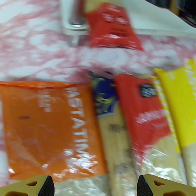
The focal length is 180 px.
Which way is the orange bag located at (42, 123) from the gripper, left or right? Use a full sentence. For alignment with the orange bag located at (42, 123), the direction of travel is left.
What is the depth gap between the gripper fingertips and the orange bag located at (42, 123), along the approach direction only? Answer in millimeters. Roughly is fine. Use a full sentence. The remaining forward travel before the fingers are even with the orange bag located at (42, 123) is 125 mm.
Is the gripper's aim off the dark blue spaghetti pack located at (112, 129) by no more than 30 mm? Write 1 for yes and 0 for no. 0
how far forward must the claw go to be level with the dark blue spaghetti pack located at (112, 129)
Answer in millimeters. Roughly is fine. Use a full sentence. Counting only the direction the gripper points, the dark blue spaghetti pack located at (112, 129) is ahead of the jaw tips by 131 mm.
